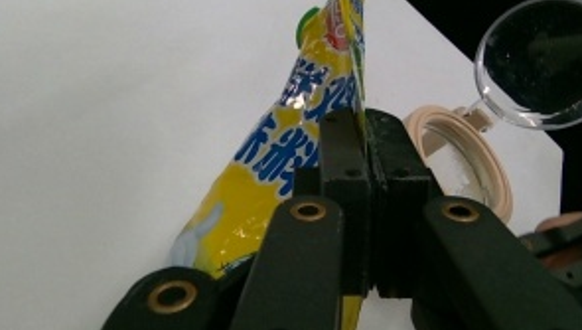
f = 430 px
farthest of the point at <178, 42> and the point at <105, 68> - The point at <178, 42>.
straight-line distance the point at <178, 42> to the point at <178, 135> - 7.8 centimetres.
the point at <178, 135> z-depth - 26.2 centimetres.
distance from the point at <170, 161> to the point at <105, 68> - 7.1 centimetres.
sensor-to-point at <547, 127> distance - 24.9 centimetres.
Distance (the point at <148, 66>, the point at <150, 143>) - 5.8 centimetres.
